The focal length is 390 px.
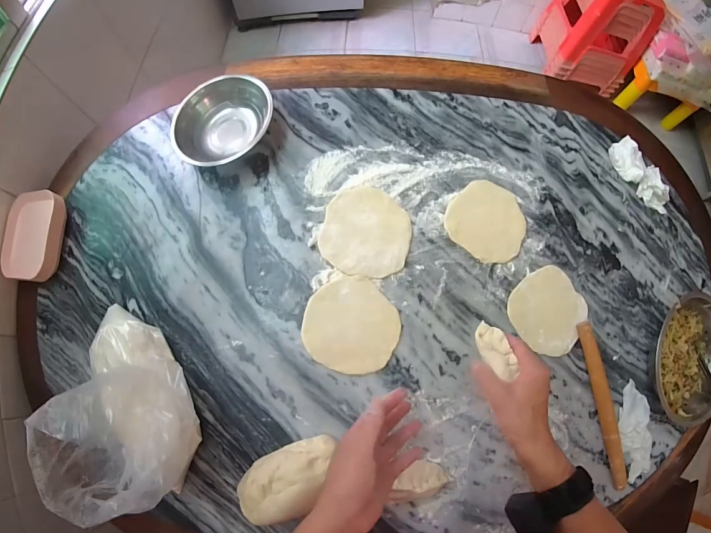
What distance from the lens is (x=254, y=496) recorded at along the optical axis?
396mm

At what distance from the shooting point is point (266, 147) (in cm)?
53.0

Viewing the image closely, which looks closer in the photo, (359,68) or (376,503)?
(376,503)

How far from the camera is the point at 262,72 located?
565 millimetres

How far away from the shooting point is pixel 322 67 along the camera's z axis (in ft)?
1.835

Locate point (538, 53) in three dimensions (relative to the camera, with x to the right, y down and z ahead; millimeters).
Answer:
(898, -1107, 1572)

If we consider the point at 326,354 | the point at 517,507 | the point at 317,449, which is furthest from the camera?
the point at 326,354

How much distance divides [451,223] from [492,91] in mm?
255

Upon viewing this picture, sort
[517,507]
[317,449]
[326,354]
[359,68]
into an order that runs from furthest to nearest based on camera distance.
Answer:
[359,68] > [326,354] > [317,449] > [517,507]

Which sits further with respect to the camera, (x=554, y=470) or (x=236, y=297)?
(x=236, y=297)

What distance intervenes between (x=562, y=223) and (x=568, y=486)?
1.230 feet

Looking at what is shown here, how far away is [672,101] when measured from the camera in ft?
4.071

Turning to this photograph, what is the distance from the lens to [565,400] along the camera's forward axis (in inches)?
18.05

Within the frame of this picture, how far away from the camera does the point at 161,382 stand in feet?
1.359

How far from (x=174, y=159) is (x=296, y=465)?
469 millimetres

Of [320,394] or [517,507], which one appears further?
[320,394]

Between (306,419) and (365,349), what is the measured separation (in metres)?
0.118

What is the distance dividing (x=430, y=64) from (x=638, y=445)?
0.704 m

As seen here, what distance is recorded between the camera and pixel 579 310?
1.575ft

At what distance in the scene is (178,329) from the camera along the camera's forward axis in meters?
0.486

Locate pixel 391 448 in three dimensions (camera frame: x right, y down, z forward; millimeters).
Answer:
(34, 190, 367)

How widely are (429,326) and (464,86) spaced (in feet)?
1.265

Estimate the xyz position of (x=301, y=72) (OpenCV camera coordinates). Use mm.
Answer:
(-93, -311, 557)
